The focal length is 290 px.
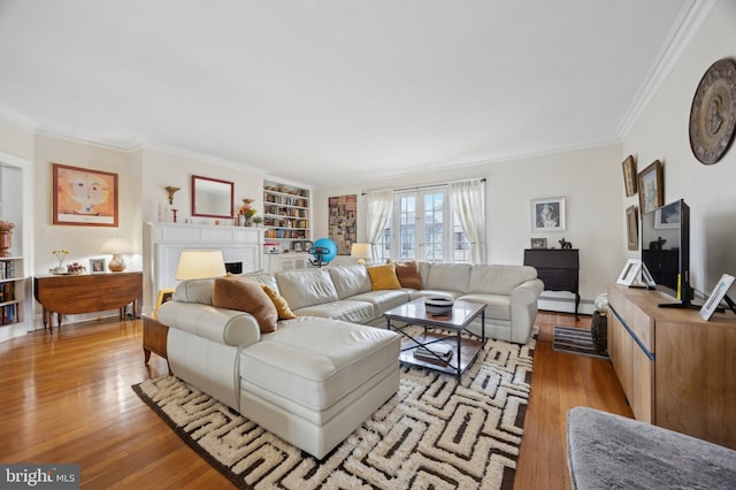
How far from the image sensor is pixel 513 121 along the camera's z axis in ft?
11.4

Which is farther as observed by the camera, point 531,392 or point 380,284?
point 380,284

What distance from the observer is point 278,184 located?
6566 millimetres

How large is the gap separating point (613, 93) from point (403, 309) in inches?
117

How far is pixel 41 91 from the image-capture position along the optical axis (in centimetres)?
277

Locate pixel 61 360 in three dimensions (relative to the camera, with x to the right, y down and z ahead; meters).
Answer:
(-2.83, 1.07, 2.70)

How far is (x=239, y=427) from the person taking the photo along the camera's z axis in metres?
1.69

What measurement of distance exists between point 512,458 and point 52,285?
501 centimetres

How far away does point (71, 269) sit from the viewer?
12.5 ft

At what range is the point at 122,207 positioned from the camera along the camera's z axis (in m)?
4.39

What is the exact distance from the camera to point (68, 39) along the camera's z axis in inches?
81.4

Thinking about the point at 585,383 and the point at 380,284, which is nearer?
the point at 585,383

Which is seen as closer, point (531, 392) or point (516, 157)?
point (531, 392)

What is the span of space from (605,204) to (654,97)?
1810mm

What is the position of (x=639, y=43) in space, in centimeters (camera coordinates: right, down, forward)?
(200, -148, 214)

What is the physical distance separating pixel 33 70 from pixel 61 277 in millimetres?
2411

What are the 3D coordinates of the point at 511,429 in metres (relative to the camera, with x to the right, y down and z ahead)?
(0.83, 1.07, 1.69)

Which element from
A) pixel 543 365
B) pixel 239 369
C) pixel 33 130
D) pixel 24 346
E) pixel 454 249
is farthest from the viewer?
pixel 454 249

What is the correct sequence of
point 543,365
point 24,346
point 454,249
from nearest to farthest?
point 543,365 → point 24,346 → point 454,249

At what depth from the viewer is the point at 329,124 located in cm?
357

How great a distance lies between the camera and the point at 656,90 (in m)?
2.65

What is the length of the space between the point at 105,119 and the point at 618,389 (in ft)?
18.5

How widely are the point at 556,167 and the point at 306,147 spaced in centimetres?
385
